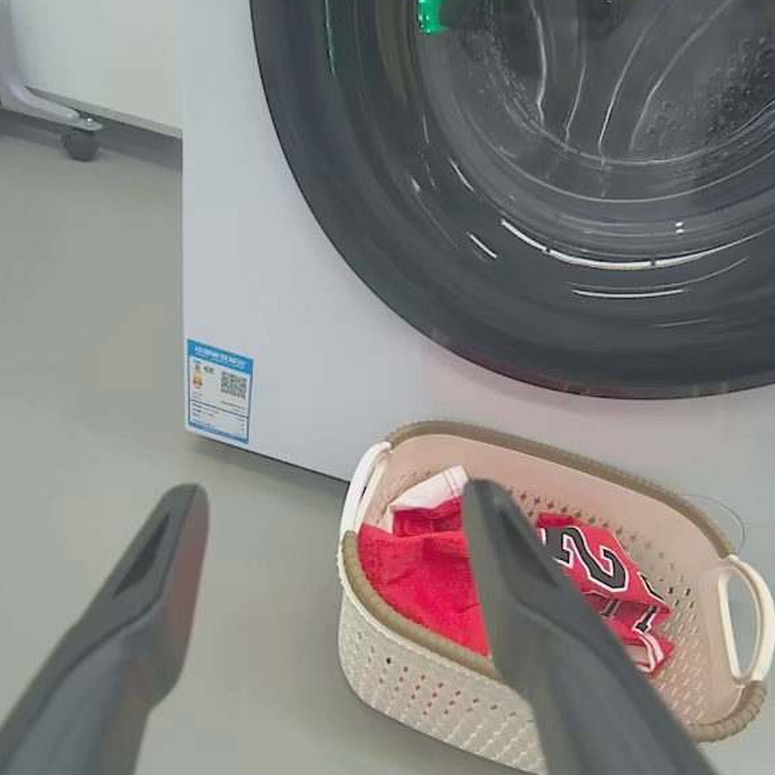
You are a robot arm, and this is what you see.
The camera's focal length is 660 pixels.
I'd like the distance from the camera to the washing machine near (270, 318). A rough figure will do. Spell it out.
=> fifty-six centimetres
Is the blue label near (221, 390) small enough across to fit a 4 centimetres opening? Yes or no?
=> no
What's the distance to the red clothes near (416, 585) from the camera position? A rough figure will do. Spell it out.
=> forty-nine centimetres
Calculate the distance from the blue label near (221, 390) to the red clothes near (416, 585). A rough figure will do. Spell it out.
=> twenty-six centimetres
